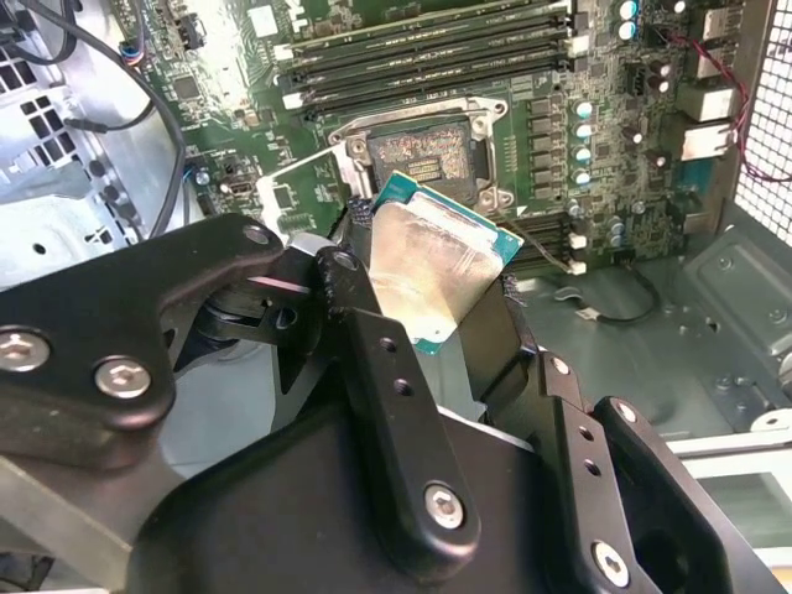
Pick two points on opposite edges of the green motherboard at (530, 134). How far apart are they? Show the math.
Real size ≈ 29.4 cm
Edges: (185, 134), (722, 134)
Size in pixels = 722 - 185 = 537 px
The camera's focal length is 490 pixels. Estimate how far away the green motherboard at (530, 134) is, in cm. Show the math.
Depth = focal length * real size / size in pixels = 490 * 29.4 / 537 = 26.8 cm
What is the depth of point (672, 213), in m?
0.300
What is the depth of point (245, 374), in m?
0.319
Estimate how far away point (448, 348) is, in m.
0.301
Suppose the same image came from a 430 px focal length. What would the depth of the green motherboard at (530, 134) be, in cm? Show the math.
Depth = focal length * real size / size in pixels = 430 * 29.4 / 537 = 23.5 cm
